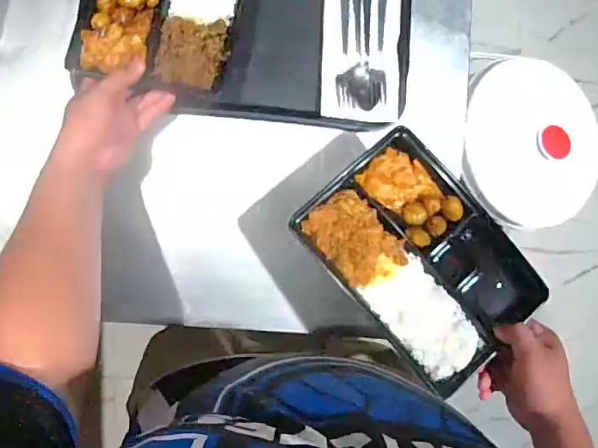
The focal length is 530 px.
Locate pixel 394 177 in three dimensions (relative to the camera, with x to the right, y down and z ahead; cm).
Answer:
(11.1, -5.6, 61.3)

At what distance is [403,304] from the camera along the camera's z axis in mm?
572

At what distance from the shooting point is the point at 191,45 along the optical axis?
58.0 centimetres

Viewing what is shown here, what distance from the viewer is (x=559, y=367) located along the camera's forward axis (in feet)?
1.67

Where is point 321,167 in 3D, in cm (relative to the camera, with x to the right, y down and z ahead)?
(3.0, -7.4, 68.5)

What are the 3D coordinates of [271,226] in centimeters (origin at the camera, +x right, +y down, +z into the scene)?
(-3.6, 0.4, 68.0)

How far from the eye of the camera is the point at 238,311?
71.6 centimetres

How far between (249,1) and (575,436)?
63.2 cm

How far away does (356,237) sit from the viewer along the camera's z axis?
589mm

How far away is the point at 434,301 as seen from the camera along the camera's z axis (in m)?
0.57

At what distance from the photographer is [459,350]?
0.56 metres

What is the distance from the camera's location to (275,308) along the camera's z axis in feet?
2.40

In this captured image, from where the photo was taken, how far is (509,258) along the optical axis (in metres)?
0.58

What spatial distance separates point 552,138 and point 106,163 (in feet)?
1.97
